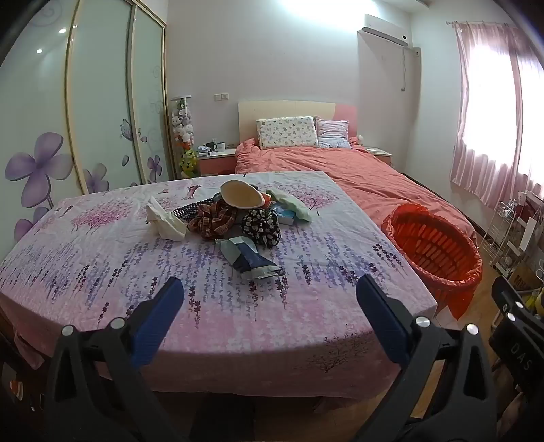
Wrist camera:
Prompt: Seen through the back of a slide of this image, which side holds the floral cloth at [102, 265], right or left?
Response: right

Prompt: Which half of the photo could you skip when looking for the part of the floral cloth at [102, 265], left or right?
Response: right

